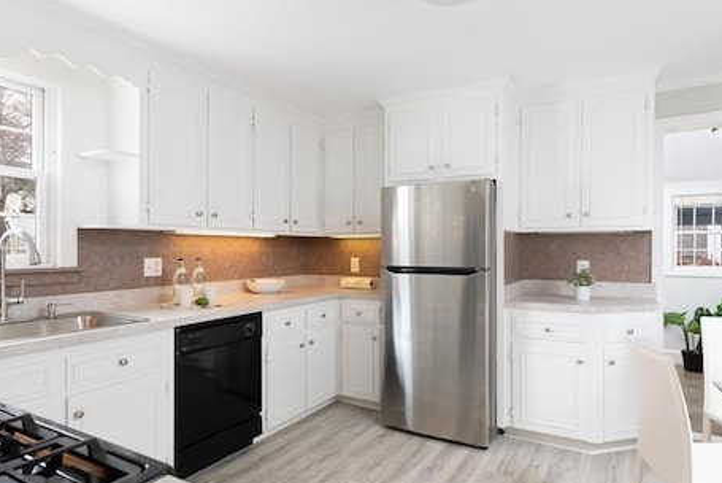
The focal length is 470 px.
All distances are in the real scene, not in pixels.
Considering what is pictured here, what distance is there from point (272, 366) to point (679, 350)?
4.64 m

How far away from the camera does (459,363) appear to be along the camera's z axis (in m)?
3.06

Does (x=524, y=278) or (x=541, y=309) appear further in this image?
(x=524, y=278)

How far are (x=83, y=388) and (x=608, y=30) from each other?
10.0 feet

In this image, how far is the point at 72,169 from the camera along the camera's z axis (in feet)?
8.85

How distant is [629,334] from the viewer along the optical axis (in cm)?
293

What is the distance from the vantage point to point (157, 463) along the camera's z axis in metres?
0.79

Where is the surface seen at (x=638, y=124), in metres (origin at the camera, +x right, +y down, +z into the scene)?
(1.81, -0.76, 3.07)

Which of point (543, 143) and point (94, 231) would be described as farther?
point (543, 143)

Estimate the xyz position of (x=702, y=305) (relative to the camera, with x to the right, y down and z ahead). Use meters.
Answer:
(4.18, 0.79, 5.64)

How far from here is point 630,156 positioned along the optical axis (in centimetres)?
309

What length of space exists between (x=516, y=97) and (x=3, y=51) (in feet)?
9.73

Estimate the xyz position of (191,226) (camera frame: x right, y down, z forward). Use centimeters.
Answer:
(-103, -9, 293)

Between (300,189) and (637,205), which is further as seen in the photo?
(300,189)

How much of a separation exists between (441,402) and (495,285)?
86 centimetres

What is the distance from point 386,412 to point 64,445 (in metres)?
2.71

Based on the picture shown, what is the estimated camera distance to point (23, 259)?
2.49 meters

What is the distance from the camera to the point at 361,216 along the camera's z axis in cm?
393

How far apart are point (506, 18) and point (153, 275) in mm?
2527

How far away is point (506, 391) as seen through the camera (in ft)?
10.3

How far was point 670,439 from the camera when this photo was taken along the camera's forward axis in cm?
164
